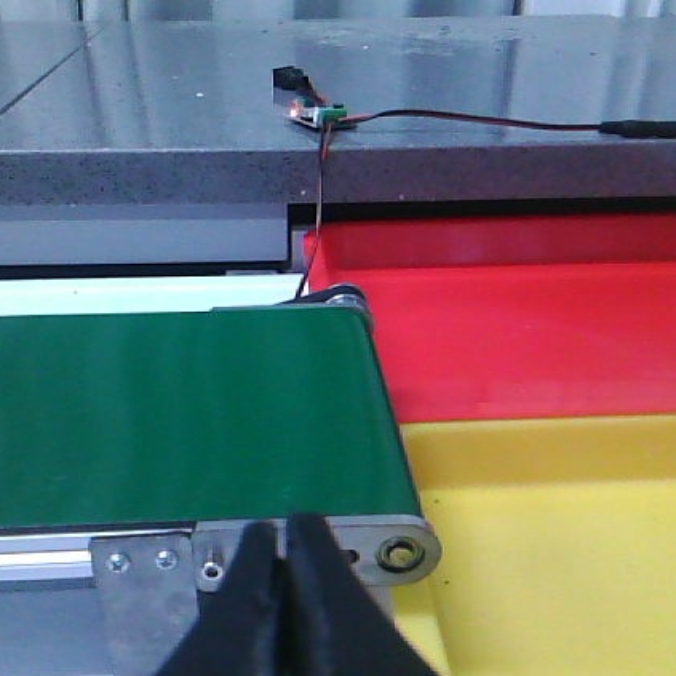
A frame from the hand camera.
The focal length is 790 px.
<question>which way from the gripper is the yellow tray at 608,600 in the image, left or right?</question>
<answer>Right.</answer>
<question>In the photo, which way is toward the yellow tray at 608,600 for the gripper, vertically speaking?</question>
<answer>Down.</answer>
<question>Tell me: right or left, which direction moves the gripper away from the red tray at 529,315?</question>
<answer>Left.</answer>
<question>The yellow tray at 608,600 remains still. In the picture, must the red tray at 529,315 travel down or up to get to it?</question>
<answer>Down.</answer>
